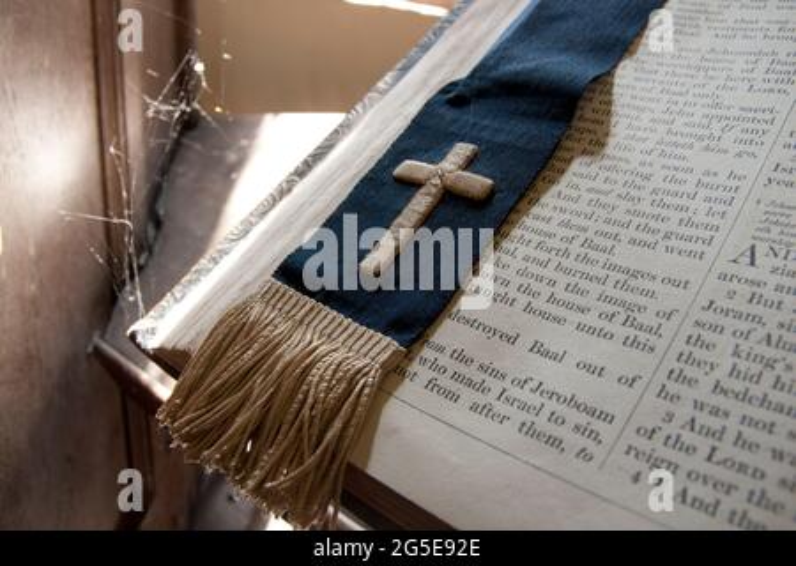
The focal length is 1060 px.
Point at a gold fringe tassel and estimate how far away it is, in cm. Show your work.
Pixel: (280, 400)
Edge pixels: (248, 496), (312, 299)
Apparent size = sqrt((312 - 248)^2 + (496 - 299)^2) = 207 px
Physical size: about 6.2 cm
Distance = focal length * physical size / apparent size = 1060 * 6.2 / 207 = 31.7 cm
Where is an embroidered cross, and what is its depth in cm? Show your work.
Pixel: (427, 200)
Edge pixels: (361, 269), (476, 145)
Apparent size = sqrt((476 - 361)^2 + (269 - 145)^2) = 169 px
Physical size: about 5.6 cm
Distance = focal length * physical size / apparent size = 1060 * 5.6 / 169 = 35.1 cm
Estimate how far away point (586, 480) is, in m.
0.285
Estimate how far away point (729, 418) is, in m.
0.285
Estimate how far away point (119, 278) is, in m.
0.506
